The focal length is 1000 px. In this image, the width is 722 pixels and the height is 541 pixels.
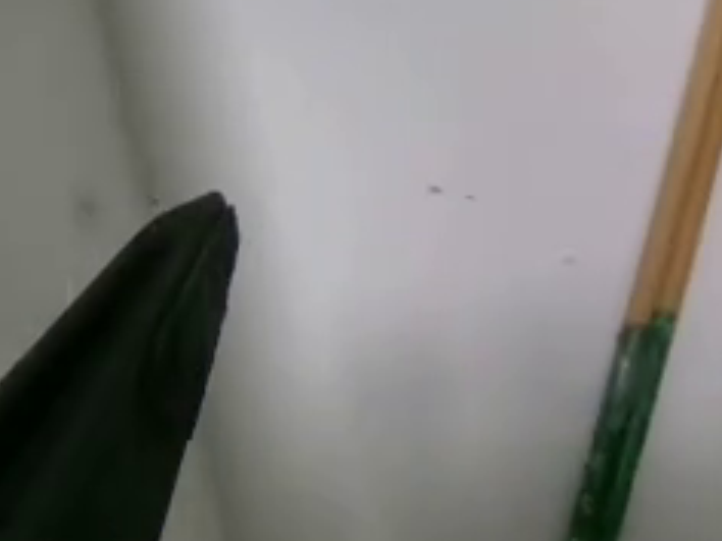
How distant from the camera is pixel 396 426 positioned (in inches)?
10.15

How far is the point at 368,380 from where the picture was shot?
0.850ft

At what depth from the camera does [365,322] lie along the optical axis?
0.261 metres

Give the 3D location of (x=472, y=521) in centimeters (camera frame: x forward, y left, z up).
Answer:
(25.3, -2.9, -6.4)

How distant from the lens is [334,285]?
262 millimetres

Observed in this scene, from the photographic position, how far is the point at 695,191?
25.0 cm

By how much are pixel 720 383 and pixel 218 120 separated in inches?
5.79

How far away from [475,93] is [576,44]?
31 mm

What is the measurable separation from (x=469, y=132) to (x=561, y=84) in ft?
0.093

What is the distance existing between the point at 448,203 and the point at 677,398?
0.079 meters

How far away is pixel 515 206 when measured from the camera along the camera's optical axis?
0.261m

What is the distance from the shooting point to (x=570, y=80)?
0.263 m

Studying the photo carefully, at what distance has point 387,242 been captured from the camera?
263mm

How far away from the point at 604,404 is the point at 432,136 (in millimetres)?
84

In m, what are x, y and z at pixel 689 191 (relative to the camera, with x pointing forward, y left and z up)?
(0.251, -0.086, 0.021)

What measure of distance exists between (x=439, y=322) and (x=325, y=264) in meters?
0.033

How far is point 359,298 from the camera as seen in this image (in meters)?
0.261

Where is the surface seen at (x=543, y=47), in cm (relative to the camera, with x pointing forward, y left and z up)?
(26.5, -4.9, 6.0)
